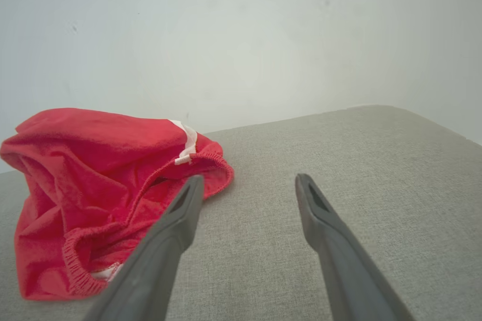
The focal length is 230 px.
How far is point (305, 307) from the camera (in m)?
0.169
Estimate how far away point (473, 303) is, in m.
0.156
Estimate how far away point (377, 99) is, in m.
0.643
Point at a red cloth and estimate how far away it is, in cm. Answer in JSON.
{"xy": [94, 157], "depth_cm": 21.9}
